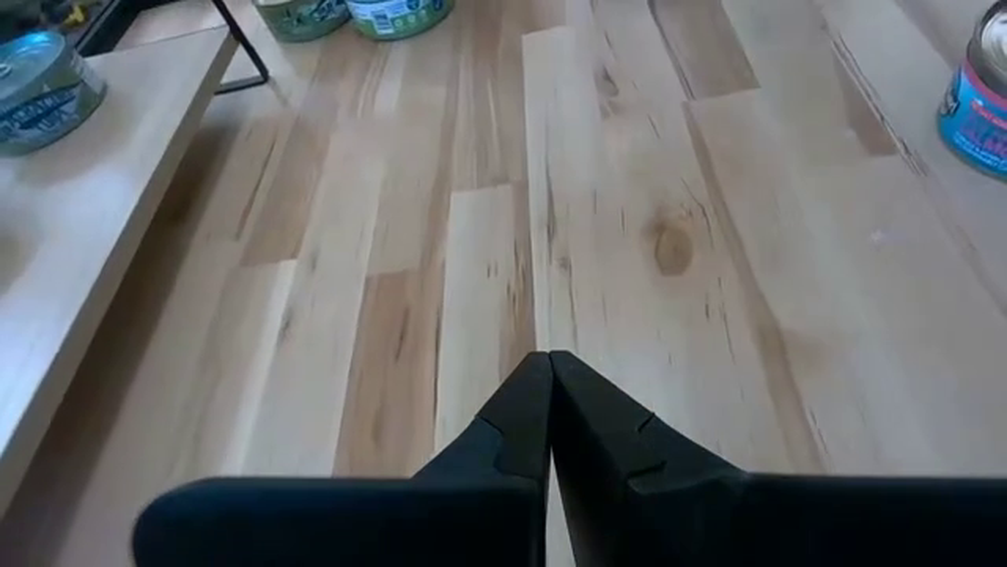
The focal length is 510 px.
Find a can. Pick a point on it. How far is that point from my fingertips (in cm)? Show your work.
Where the fingertips would meet: pixel (554, 377), depth ≈ 11.0 cm
Can: pixel (51, 85), depth ≈ 31.6 cm
Forward = object depth − fingertip depth = 31.6 − 11.0 = 20.6 cm
Right of the fingertips ≈ -29.5 cm
Down from the fingertips ≈ -14.6 cm
Total distance = √(forward² + right² + down²) = √(20.6² + (-29.5)² + (-14.6)²) = 38.8 cm
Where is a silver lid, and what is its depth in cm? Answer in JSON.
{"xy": [29, 54], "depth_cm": 31.9}
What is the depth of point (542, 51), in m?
0.342
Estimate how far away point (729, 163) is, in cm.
25.4
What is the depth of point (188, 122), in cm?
31.4
